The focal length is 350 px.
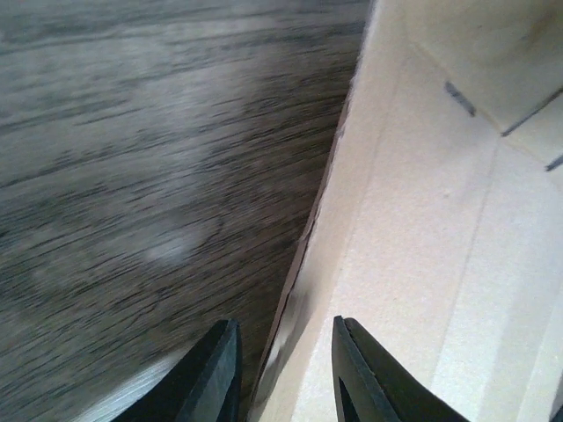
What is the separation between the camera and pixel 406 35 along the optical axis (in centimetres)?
12.1

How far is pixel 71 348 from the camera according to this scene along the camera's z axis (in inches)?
3.30

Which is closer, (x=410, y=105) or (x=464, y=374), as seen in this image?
(x=410, y=105)

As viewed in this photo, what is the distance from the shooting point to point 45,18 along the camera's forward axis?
0.07 m

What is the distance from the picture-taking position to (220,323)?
0.288ft

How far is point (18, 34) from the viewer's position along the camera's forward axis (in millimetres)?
70

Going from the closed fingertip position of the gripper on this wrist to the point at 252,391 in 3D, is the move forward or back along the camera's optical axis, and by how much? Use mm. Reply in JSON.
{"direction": "forward", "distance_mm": 20}

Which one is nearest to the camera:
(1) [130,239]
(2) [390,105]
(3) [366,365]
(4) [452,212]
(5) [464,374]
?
(3) [366,365]

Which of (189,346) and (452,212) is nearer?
(189,346)

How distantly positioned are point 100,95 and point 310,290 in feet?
0.28

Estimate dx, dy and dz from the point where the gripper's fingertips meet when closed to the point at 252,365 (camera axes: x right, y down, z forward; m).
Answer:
(-0.012, 0.016, 0.019)

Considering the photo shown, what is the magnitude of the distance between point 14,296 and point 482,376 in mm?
219

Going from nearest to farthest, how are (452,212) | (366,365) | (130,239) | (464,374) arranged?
(366,365) < (130,239) < (452,212) < (464,374)

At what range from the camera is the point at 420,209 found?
140mm

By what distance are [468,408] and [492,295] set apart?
6.8 centimetres

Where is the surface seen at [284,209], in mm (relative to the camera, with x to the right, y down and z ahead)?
(0, -1, 113)

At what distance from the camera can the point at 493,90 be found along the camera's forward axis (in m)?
0.14

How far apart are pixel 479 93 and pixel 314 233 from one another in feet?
0.30

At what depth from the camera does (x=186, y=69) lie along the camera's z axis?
89 mm

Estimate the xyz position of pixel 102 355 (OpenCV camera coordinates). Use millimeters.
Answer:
(-47, 37, 88)

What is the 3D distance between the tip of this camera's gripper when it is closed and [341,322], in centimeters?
1.7

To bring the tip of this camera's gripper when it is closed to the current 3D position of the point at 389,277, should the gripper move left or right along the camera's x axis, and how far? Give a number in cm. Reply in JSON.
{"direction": "right", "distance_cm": 4.1}

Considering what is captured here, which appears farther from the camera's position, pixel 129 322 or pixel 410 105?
pixel 410 105

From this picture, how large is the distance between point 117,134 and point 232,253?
0.05 metres

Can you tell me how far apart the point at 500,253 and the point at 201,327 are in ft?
0.52

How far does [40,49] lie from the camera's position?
7.2 centimetres

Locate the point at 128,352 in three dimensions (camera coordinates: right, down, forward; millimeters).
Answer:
(-42, 37, 92)
